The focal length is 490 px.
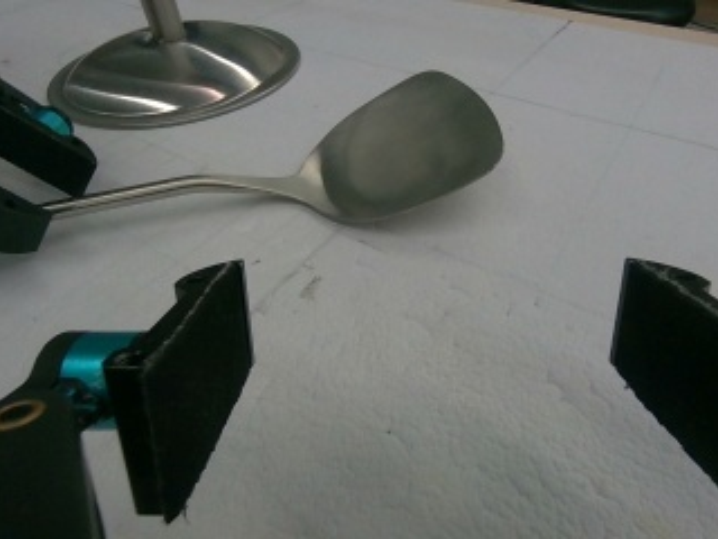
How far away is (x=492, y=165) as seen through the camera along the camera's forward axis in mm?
170

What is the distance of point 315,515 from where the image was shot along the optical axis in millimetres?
113

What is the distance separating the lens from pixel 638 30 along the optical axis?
1.016ft

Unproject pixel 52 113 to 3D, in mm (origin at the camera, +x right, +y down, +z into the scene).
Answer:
(-125, -64, 204)

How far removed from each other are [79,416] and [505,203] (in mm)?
162

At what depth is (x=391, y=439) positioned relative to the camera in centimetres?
12.4

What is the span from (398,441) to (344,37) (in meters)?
0.288

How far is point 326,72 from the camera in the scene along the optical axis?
0.288 m

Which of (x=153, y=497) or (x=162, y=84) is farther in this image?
(x=162, y=84)

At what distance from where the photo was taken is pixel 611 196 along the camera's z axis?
0.188 meters

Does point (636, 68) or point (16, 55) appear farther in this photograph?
point (16, 55)

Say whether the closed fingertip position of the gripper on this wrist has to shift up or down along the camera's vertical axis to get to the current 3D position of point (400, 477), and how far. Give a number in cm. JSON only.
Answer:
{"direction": "down", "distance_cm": 4.4}

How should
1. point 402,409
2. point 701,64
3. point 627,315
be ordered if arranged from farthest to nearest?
1. point 701,64
2. point 402,409
3. point 627,315

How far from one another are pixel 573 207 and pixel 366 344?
100mm

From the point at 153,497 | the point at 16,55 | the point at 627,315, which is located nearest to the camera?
the point at 153,497

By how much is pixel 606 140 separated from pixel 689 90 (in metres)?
0.076

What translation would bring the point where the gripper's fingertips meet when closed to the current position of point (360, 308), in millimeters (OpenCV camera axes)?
(-13, 6, 44)

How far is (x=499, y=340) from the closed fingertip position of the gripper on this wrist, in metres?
0.045

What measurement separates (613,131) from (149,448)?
0.233 m

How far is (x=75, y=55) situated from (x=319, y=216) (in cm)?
25.8

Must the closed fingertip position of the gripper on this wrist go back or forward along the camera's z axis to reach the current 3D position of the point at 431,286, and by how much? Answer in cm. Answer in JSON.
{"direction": "forward", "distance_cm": 4.9}

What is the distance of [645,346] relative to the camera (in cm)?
8.2

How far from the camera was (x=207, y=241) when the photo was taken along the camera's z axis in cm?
18.6

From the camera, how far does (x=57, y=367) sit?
0.071 m

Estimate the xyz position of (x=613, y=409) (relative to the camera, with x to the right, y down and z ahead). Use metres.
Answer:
(0.067, 0.037, 0.125)

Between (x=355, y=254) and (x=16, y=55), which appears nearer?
(x=355, y=254)

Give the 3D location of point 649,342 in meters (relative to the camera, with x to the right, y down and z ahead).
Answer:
(0.050, 0.012, 0.081)
